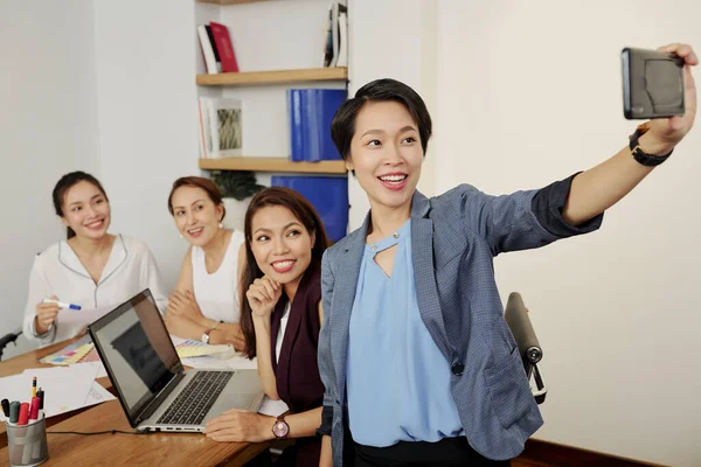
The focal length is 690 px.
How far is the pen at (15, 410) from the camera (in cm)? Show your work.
Edges: (16, 400), (12, 423)
Actual size across the view ≈ 5.2 cm
Size in pixels = √((16 - 12)² + (423 - 400)²) = 23 px
Distance = focal length · actual size / size in pixels = 690 · 5.2 / 23 = 156.0 cm
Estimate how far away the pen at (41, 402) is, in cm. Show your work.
Edges: (41, 388), (41, 413)
Actual size across the view ≈ 5.9 cm
Size in pixels = 413 - 388 = 25 px
Distance = focal length · actual size / size in pixels = 690 · 5.9 / 25 = 162.8 cm
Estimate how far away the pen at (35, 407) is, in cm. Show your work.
Edges: (36, 396), (33, 421)
Actual size across the view ≈ 5.7 cm
Size in pixels = √((36 - 33)² + (421 - 396)²) = 25 px
Distance = focal length · actual size / size in pixels = 690 · 5.7 / 25 = 157.3 cm
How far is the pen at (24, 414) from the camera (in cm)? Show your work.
Edges: (25, 402), (22, 424)
Actual size across the view ≈ 5.3 cm
Size in pixels = √((25 - 22)² + (424 - 402)²) = 22 px
Distance = focal length · actual size / size in pixels = 690 · 5.3 / 22 = 166.2 cm
